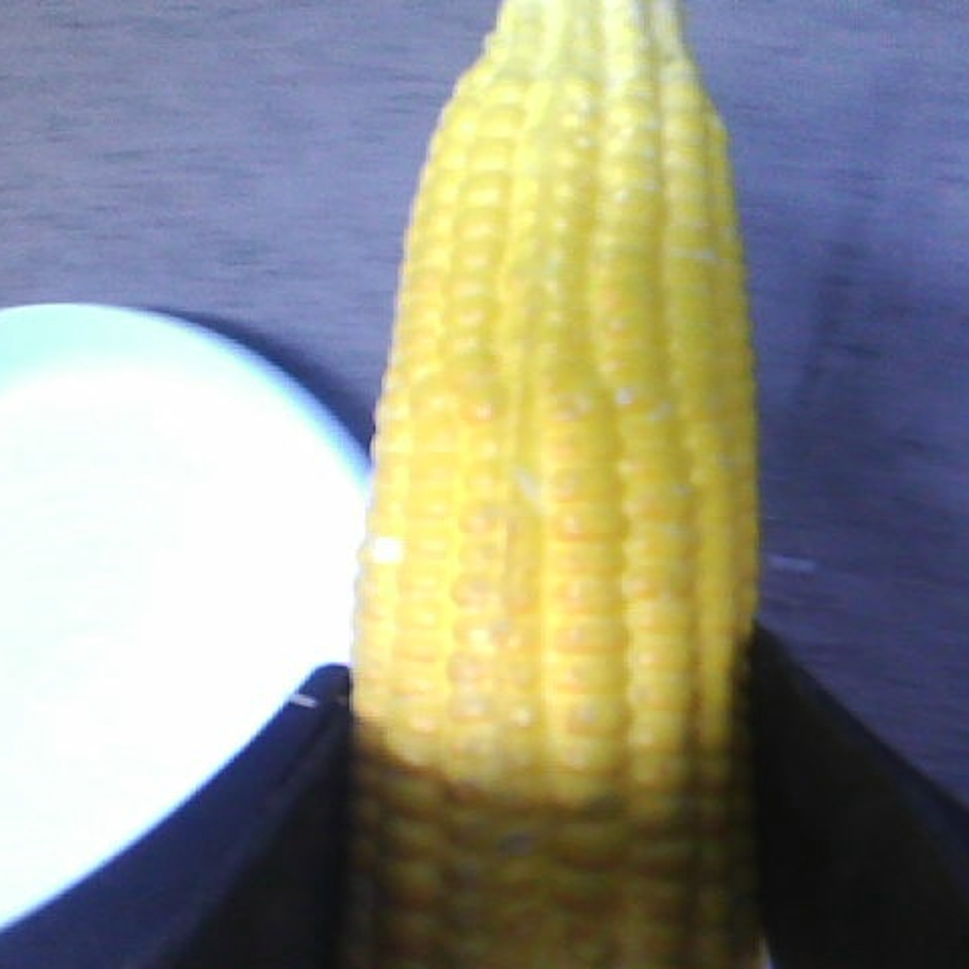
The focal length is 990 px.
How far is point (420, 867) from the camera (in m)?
0.096
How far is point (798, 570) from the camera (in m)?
0.215
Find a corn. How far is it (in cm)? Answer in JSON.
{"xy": [556, 586], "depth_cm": 9.8}
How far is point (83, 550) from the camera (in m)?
0.247
